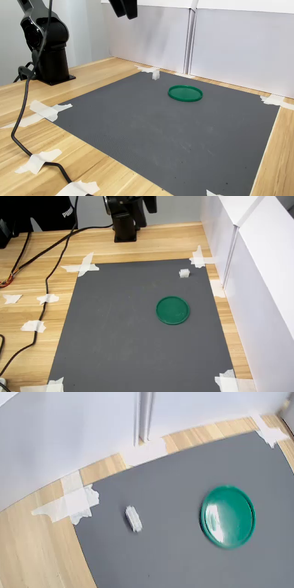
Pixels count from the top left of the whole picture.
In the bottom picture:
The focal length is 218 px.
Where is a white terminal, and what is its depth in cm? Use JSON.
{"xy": [133, 519], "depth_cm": 24.8}
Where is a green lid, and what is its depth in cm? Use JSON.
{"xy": [228, 516], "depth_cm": 27.1}
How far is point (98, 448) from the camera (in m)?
0.261
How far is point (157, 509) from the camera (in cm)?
27.3
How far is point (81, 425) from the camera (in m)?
0.198
